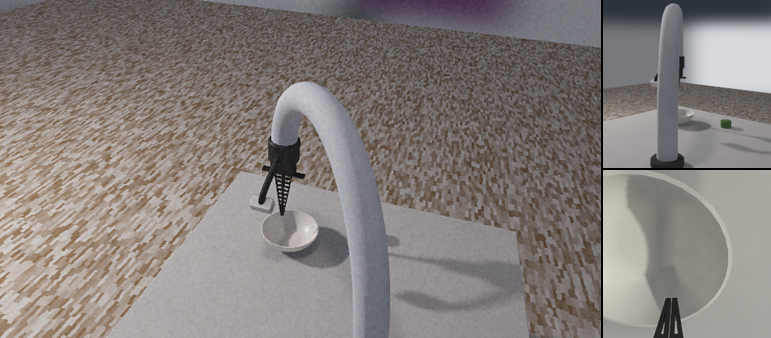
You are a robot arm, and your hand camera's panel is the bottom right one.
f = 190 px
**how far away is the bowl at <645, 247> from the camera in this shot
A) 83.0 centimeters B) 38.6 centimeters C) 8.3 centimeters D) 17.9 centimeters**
D) 17.9 centimeters

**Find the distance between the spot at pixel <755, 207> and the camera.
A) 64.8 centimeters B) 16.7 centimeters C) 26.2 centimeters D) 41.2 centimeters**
B) 16.7 centimeters

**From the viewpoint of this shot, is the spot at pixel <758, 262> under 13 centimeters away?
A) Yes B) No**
B) No

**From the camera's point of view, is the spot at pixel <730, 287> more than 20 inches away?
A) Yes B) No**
B) No

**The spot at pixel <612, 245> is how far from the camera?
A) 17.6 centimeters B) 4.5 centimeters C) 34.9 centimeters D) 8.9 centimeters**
A) 17.6 centimeters

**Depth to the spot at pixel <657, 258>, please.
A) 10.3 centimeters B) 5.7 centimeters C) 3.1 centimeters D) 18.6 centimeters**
D) 18.6 centimeters

